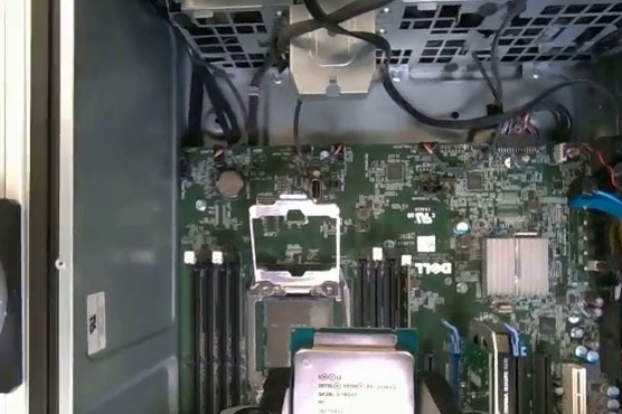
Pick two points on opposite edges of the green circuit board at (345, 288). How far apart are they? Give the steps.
True span ~ 30.2 cm
Endpoints: (180, 288), (590, 288)
Span in the image = 590 - 180 = 410 px
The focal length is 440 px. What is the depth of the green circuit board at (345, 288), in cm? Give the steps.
Depth = focal length * true span / span in the image = 440 * 30.2 / 410 = 32.4 cm
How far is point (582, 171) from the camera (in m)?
0.322
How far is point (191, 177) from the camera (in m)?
0.333
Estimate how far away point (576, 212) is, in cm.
32.2
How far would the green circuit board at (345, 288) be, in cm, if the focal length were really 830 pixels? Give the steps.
Depth = focal length * true span / span in the image = 830 * 30.2 / 410 = 61.1 cm
